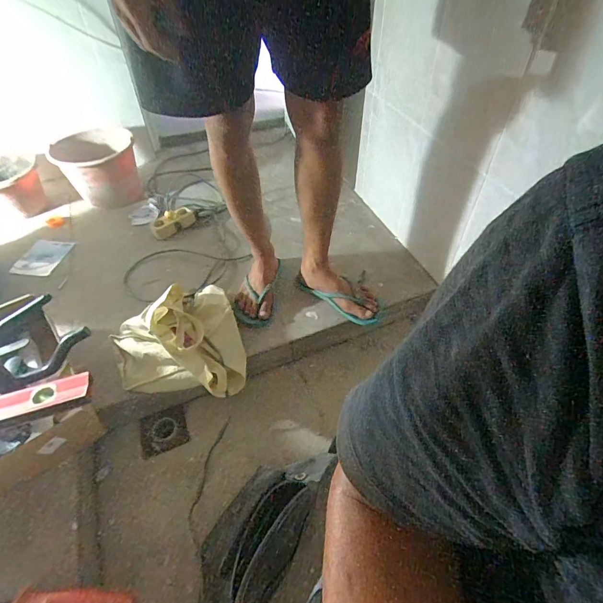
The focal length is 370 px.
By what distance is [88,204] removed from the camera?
1344mm

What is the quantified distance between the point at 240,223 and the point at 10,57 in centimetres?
95.7

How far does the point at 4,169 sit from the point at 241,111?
1.14 metres

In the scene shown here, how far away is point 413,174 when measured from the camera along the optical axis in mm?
1131

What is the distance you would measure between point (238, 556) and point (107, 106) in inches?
58.23

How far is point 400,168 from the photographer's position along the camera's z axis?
1115mm

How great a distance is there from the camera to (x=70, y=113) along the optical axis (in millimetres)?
1321

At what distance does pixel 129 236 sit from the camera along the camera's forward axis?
3.979 ft

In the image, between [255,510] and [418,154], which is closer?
[255,510]

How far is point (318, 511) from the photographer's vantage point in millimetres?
681

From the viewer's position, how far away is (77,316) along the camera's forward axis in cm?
103.5

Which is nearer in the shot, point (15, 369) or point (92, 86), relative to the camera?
point (15, 369)

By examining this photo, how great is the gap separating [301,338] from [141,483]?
474 mm

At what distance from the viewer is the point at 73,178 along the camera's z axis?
128.5 cm

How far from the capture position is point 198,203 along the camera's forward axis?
4.352ft

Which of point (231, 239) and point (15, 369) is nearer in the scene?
point (15, 369)

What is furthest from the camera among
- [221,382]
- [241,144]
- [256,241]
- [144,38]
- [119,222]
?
[119,222]

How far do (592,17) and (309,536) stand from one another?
95.3 centimetres

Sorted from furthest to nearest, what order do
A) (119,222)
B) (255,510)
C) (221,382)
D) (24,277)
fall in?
(119,222)
(24,277)
(221,382)
(255,510)

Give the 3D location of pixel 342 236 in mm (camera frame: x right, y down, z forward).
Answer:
(130, -203, 1164)

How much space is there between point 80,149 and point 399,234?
1178mm

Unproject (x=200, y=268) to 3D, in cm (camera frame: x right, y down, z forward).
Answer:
(-30.2, -10.0, 111.7)

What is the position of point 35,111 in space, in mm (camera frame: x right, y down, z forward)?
(-910, -649, 1276)
